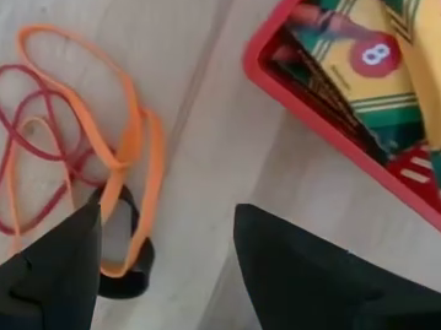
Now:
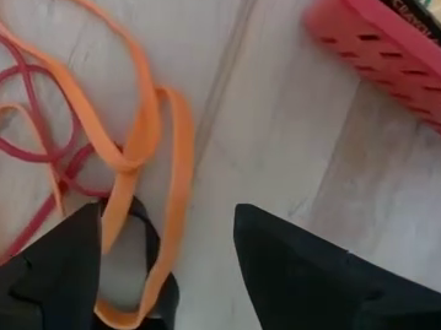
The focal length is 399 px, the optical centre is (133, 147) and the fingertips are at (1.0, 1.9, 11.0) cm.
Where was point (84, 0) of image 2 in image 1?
[88, 45]
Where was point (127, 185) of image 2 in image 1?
[118, 178]
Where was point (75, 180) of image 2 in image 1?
[81, 173]
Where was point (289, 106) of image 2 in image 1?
[235, 122]
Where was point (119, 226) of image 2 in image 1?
[112, 206]
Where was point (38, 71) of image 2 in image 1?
[56, 95]
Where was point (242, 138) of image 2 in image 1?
[202, 144]
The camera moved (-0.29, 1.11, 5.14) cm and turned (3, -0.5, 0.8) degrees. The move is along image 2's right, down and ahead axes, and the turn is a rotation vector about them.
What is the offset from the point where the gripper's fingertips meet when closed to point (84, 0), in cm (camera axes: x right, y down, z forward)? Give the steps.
Match in image 1: (88, 45)
Lens distortion: small
Corrected for the turn = (88, 45) rotated by (-3, 0.5, -0.8) degrees = (91, 68)
Parallax in y = 68 - 0 = 68 px
Pixels from centre = 68 - 147 = -79 px
Depth = (focal length * move down - pixels from centre * move ahead) / parallax = (399 * 1.11 - (-79) * 5.14) / 68 = (442.89 - (-406.06)) / 68 = 848.95 / 68 = 12.5 cm
Right of the camera = (x - centre x) * depth / focal length = (84 - 133) * 12.5 / 399 = -1.5 cm
Down from the camera = (y - centre y) * depth / focal length = (0 - 147) * 12.5 / 399 = -4.6 cm
From the fingertips = (right, down, depth) - fingertips = (-1.5, -4.6, 12.5) - (1.0, 1.9, 11.0) = (-2.5, -6.5, 1.5) cm
Between the fingers? no
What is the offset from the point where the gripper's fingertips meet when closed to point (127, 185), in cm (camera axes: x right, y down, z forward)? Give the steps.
Match in image 1: (118, 178)
Lens distortion: small
Corrected for the turn = (118, 178) rotated by (-3, 0.5, -0.8) degrees = (122, 199)
Parallax in y = 199 - 185 = 14 px
Pixels from centre = 199 - 147 = 52 px
Depth = (focal length * move down - pixels from centre * move ahead) / parallax = (399 * 1.11 - 52 * 5.14) / 14 = (442.89 - 267.28) / 14 = 175.61 / 14 = 12.5 cm
Right of the camera = (x - centre x) * depth / focal length = (127 - 133) * 12.5 / 399 = -0.2 cm
Down from the camera = (y - centre y) * depth / focal length = (185 - 147) * 12.5 / 399 = 1.2 cm
From the fingertips = (right, down, depth) - fingertips = (-0.2, 1.2, 12.5) - (1.0, 1.9, 11.0) = (-1.2, -0.7, 1.5) cm
Between the fingers? no
